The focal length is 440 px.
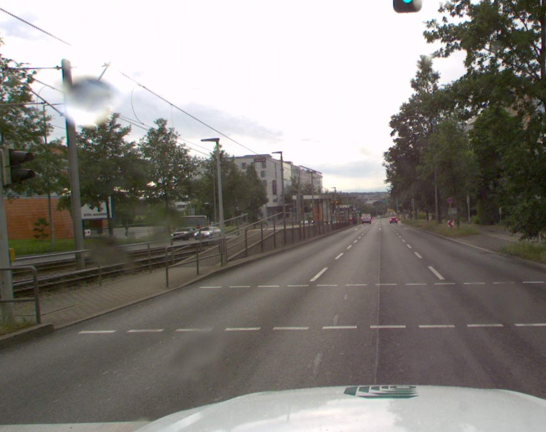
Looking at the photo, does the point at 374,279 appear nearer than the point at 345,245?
Yes

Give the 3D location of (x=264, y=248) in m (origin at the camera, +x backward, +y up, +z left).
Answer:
(-20.70, -1.48, 0.24)

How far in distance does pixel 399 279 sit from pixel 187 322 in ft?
18.5

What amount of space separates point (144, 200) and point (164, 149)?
6.35m

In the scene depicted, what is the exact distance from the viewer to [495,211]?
1723 inches

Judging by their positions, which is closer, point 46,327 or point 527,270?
point 46,327

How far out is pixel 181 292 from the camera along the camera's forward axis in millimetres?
10554

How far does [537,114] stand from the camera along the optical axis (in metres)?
14.3

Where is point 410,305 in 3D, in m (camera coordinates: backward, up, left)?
(-7.44, -1.56, -2.43)

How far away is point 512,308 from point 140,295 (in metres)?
7.62

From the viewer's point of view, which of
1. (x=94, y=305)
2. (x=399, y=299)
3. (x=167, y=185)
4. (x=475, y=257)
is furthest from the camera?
(x=167, y=185)

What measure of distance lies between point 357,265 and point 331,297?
5792mm

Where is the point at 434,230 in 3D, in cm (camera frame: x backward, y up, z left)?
(-3894, -134, -1501)

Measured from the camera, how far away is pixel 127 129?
46715 mm

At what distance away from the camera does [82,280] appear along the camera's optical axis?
14.1 m

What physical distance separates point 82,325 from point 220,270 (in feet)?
20.9

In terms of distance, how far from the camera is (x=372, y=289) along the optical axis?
9.35 m

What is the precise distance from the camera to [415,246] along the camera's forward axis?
22.9 meters

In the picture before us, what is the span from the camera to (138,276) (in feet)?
44.6

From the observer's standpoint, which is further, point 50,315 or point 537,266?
point 537,266

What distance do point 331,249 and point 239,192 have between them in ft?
202

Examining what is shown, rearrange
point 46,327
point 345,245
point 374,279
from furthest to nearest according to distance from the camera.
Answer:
point 345,245
point 374,279
point 46,327

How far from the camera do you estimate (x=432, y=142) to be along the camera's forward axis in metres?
34.8
